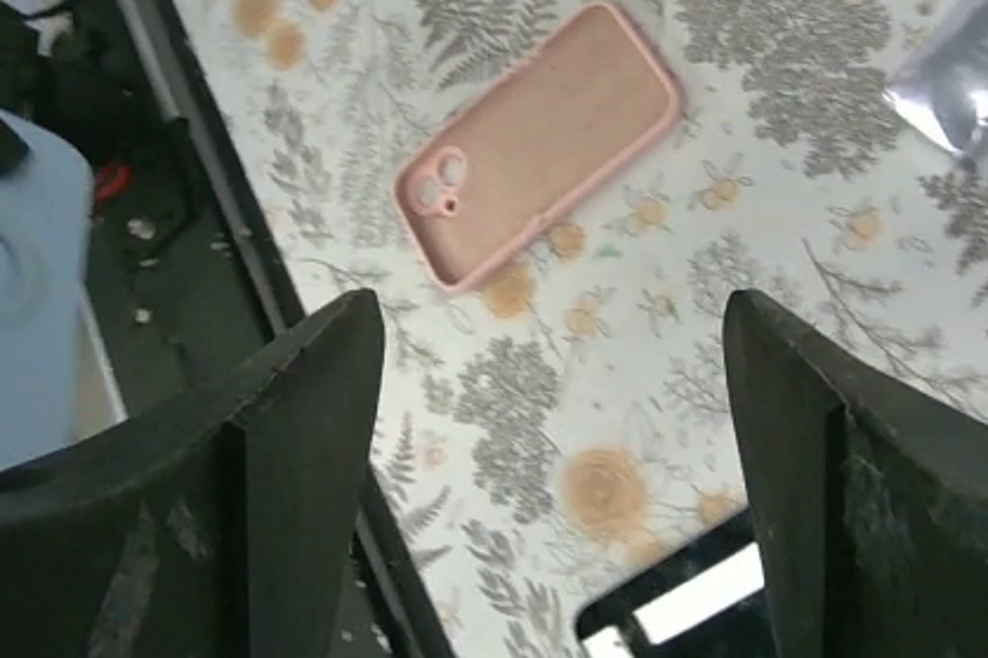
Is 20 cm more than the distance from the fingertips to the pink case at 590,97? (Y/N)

N.

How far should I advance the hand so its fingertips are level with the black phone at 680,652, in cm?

1.8

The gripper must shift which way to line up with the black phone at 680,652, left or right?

right

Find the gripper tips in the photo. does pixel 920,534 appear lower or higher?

Lower.

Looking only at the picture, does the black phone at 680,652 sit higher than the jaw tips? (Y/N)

N.

